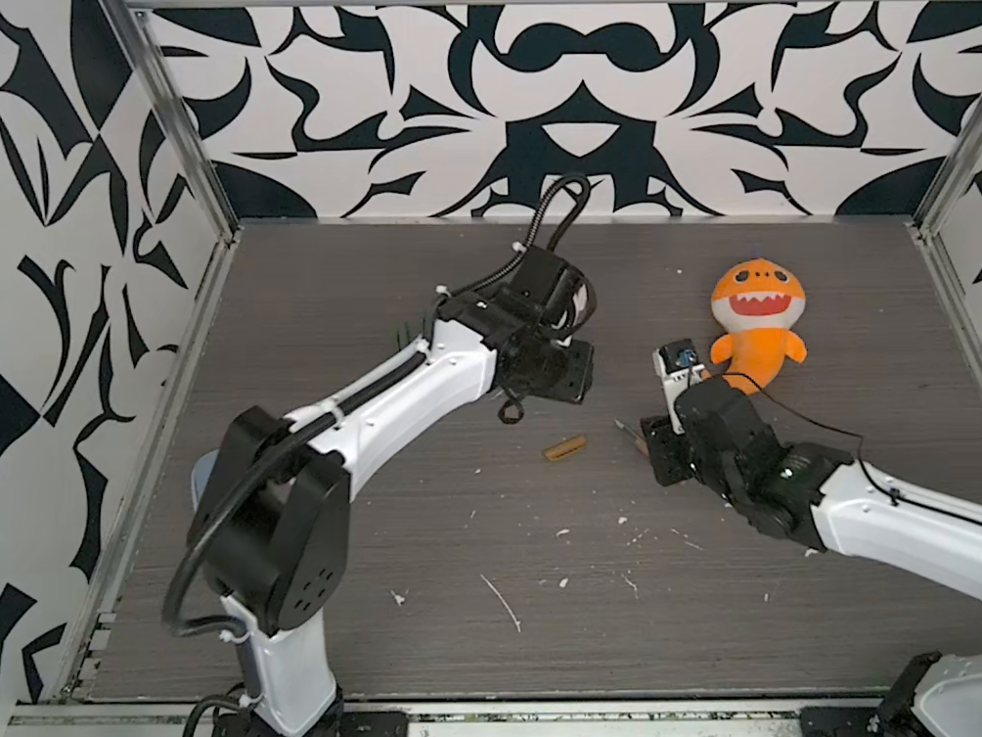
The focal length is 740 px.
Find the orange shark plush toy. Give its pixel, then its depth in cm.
(756, 302), 103.0 cm
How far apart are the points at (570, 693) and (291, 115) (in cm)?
88.5
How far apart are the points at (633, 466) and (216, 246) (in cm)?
81.7
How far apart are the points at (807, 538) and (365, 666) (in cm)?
50.0
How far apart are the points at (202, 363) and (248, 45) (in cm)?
46.1
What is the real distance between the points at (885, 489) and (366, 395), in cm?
39.8
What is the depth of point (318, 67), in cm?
107.4
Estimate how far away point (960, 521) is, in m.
0.520
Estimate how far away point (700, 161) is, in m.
1.215
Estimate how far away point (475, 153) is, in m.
1.186
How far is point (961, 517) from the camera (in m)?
0.523
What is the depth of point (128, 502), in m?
0.976
